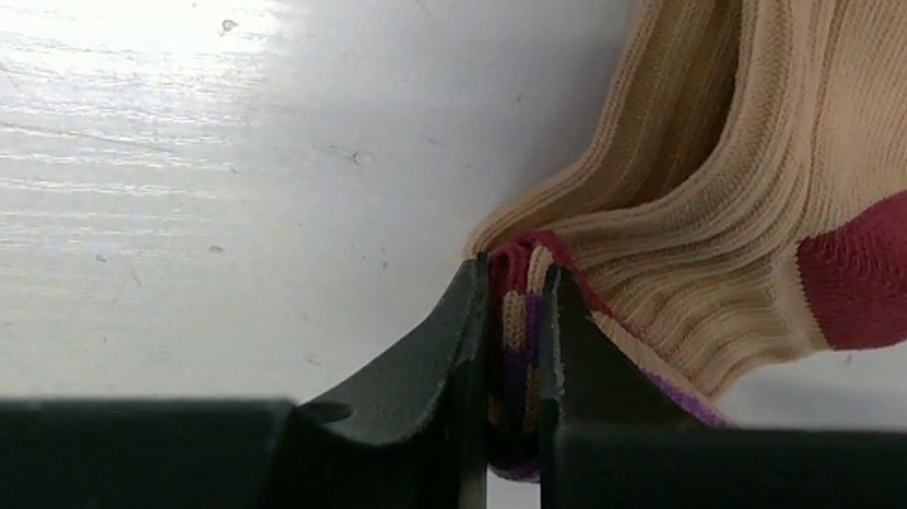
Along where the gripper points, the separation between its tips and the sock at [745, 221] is 1.1 centimeters.
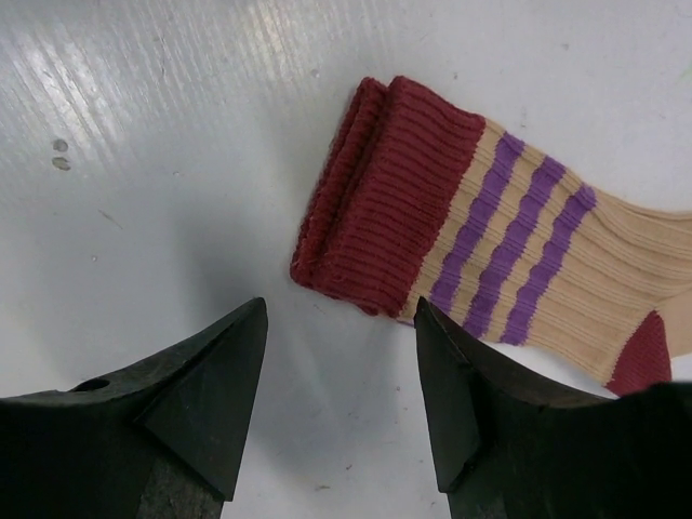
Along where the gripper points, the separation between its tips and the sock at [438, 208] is 2.9 centimeters.
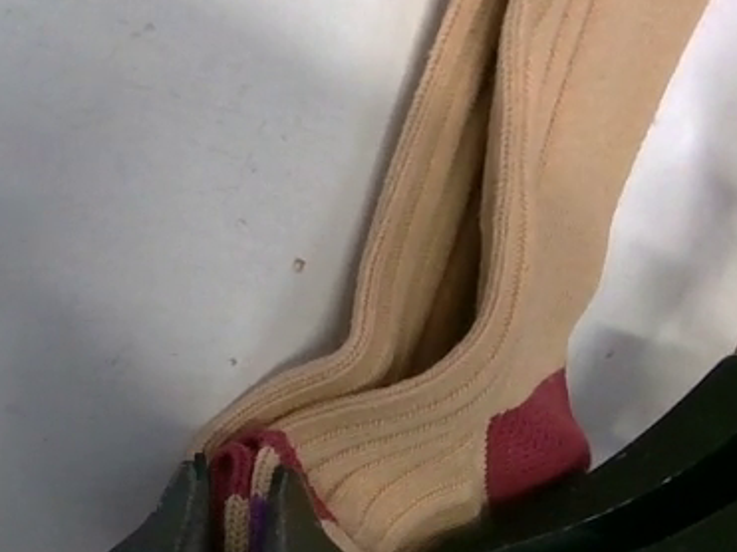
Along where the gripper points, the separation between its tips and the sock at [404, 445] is 2.2 centimeters.
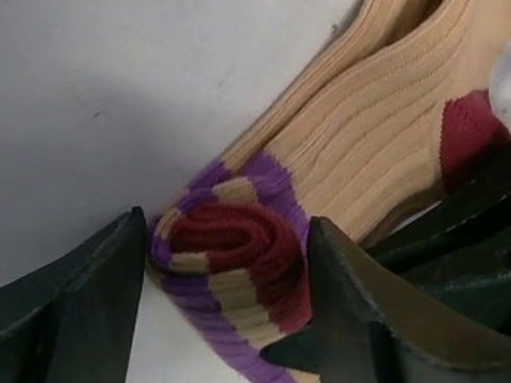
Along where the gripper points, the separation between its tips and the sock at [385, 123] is 4.6 centimeters.
